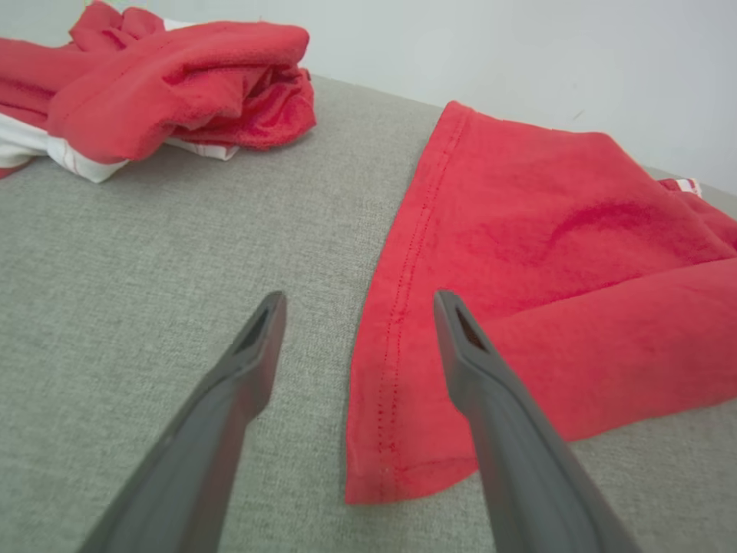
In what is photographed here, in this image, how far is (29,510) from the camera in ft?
0.326

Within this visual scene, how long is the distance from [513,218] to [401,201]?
6.1 cm

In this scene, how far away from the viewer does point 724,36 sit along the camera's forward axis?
1.488 ft

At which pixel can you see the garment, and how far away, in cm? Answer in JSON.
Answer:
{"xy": [554, 254], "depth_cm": 19.0}

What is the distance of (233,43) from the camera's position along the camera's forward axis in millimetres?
170

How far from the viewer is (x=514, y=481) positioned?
62 millimetres

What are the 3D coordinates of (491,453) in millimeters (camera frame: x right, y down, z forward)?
(22, 32, 70)

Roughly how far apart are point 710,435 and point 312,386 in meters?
0.172

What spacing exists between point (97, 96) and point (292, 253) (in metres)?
0.109

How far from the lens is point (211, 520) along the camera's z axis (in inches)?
2.46

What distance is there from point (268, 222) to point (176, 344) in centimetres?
7.1

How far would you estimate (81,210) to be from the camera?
160 millimetres

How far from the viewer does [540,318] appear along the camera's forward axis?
14.9cm

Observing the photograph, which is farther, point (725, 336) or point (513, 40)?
point (513, 40)

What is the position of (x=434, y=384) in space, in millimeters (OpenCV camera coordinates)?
(23, 39, 139)

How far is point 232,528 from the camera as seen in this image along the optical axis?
0.360 feet

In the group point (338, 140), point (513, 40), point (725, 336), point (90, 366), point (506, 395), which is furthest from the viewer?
point (513, 40)

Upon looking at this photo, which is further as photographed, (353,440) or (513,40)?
(513,40)
